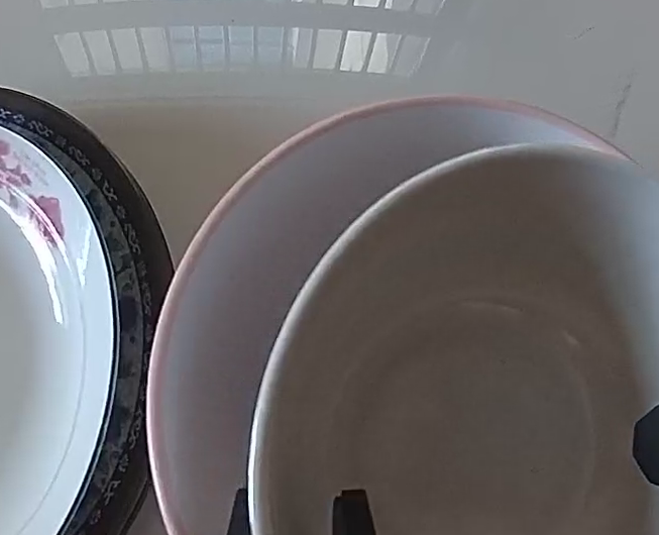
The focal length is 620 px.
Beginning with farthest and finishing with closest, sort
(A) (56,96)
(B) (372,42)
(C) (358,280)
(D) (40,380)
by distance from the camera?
1. (B) (372,42)
2. (A) (56,96)
3. (D) (40,380)
4. (C) (358,280)

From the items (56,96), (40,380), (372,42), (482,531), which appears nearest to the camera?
(482,531)

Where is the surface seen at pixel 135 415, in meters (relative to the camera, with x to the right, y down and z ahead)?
(-0.053, 0.040, 0.159)

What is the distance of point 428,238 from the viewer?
0.124m

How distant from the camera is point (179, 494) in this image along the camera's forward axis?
4.54 inches

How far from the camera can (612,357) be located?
0.139 metres

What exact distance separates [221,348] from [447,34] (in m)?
0.197

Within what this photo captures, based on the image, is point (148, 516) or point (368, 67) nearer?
point (148, 516)

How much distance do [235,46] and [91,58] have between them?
0.060m

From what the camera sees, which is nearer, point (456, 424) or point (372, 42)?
point (456, 424)

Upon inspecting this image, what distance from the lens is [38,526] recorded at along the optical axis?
5.84 inches

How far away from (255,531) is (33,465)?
0.111m

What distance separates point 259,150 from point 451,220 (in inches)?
4.78

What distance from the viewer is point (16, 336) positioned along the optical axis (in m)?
0.179

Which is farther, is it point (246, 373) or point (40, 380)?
point (40, 380)

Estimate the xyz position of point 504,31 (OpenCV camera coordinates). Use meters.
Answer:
(0.081, -0.111, 0.267)

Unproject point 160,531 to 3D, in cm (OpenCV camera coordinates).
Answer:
(-5.3, 8.2, 17.7)

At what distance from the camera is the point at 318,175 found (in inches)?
5.38

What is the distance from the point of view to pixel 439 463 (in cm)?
14.3

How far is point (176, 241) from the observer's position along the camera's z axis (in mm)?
211

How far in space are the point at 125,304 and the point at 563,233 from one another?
0.374ft

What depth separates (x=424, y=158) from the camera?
142 millimetres

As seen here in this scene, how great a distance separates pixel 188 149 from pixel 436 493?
5.94 inches
